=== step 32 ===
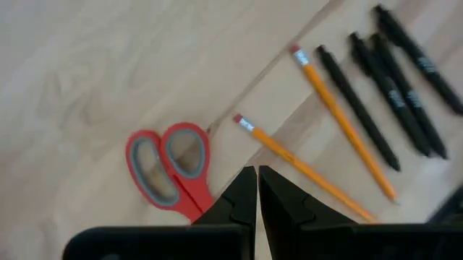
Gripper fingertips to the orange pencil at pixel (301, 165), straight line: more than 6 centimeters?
yes
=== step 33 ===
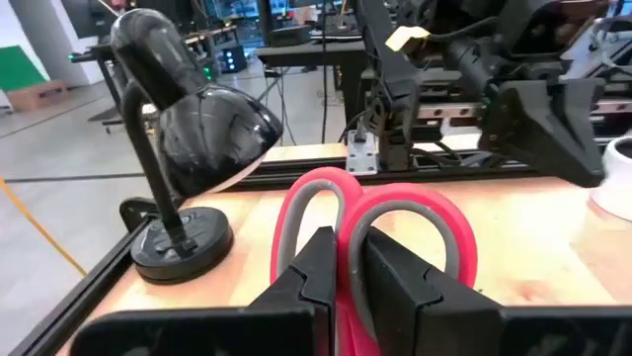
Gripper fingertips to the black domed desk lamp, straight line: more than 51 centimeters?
no
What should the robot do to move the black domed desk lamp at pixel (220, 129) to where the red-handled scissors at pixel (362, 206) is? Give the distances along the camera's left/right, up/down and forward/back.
right 10.2 centimeters; down 5.4 centimeters; back 19.7 centimeters
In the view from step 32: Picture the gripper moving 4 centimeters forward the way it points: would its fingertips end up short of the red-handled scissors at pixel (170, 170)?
yes
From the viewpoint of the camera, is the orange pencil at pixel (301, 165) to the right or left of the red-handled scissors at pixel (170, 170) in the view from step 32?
right
